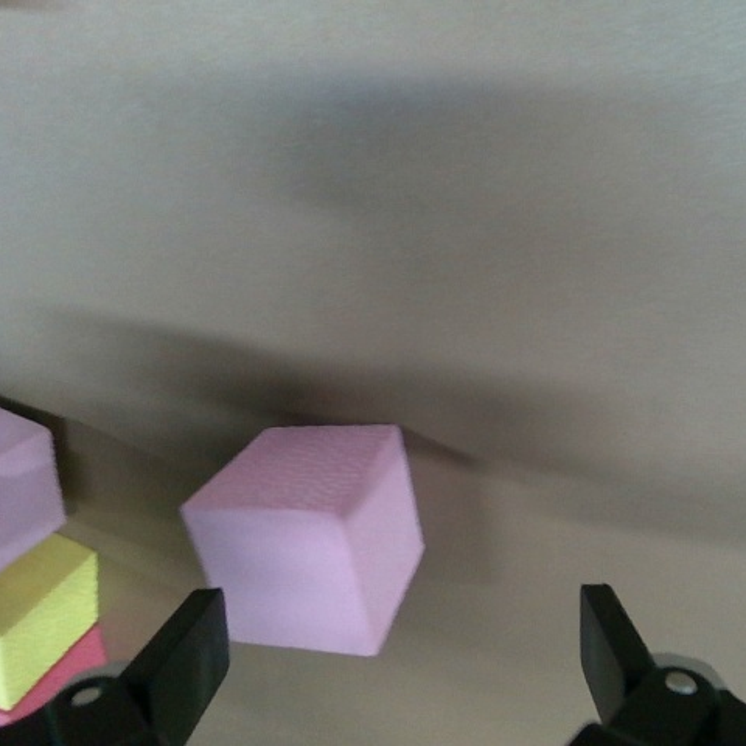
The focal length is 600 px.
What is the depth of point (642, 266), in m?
0.187
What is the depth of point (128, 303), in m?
0.248
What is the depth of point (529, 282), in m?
0.199
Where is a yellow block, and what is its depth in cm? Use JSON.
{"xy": [11, 630], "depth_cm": 27.8}
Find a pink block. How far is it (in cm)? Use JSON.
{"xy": [305, 529], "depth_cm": 19.2}
